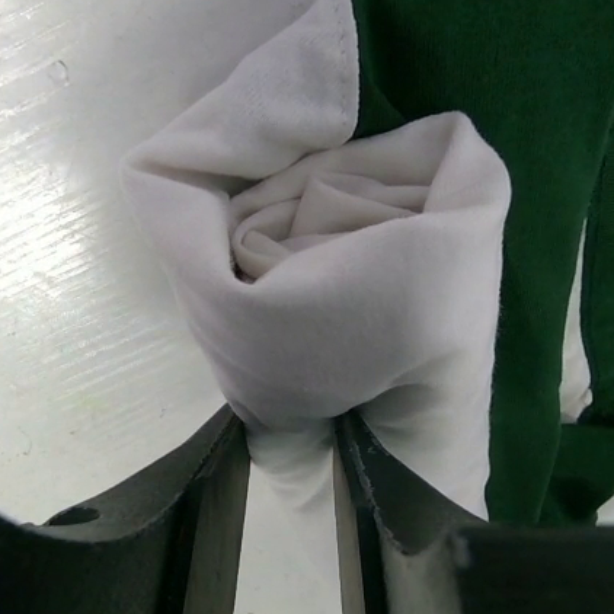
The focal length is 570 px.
Given the green shirt at (550, 168) and the white shirt at (347, 284), the closer one to the gripper is the white shirt.
